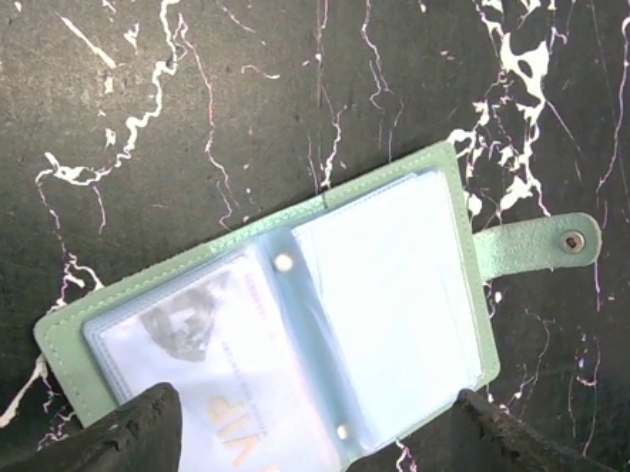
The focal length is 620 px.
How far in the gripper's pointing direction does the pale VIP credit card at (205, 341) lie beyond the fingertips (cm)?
approx. 3.9 centimeters
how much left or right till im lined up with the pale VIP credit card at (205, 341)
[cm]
left 3.5 centimeters
